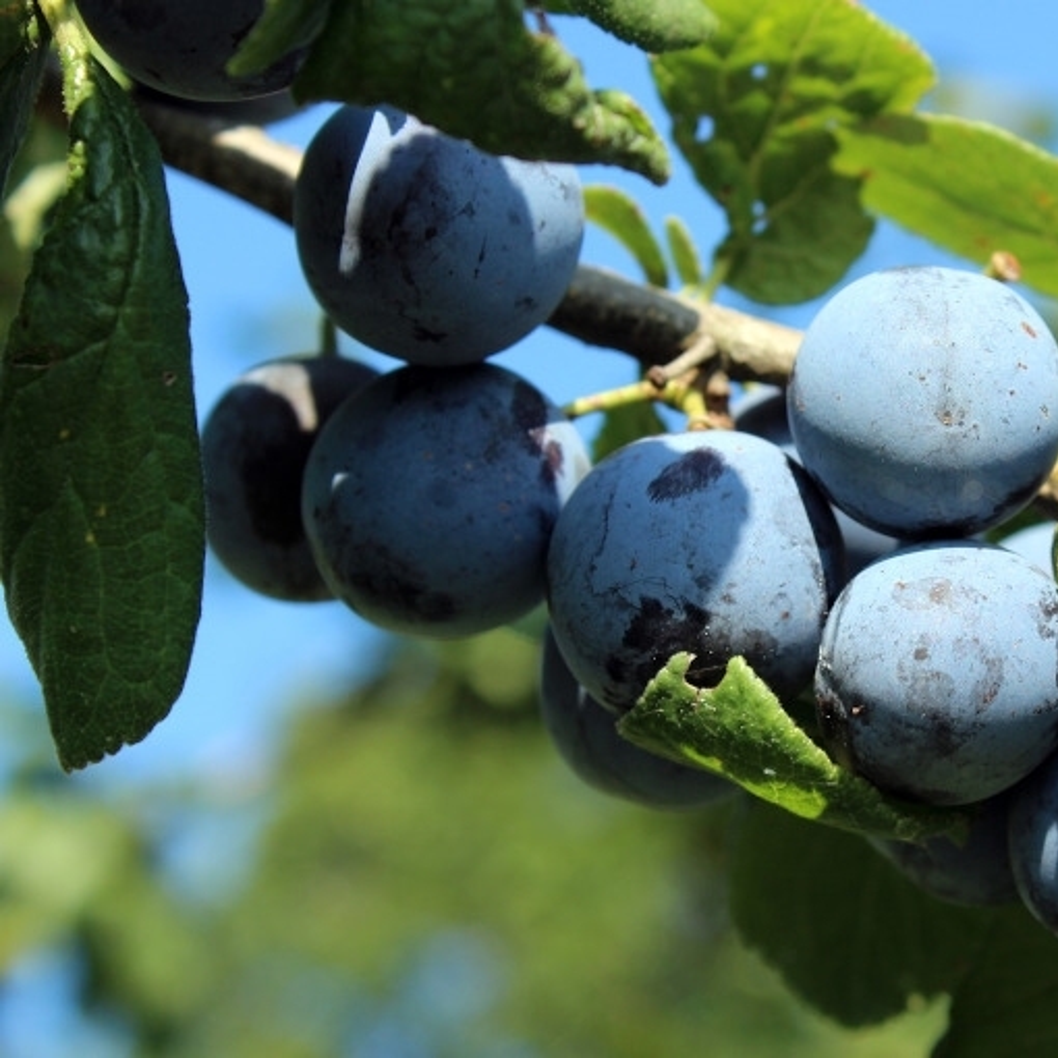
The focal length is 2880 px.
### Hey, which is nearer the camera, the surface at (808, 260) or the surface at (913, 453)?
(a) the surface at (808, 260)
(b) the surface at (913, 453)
b

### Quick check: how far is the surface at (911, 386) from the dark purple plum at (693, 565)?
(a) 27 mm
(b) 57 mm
a

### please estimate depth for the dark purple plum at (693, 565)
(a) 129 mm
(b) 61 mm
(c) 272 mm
c

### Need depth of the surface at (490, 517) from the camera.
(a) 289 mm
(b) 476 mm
a

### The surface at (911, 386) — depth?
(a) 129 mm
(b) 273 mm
b

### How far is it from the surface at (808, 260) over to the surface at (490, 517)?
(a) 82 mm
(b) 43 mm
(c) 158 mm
a

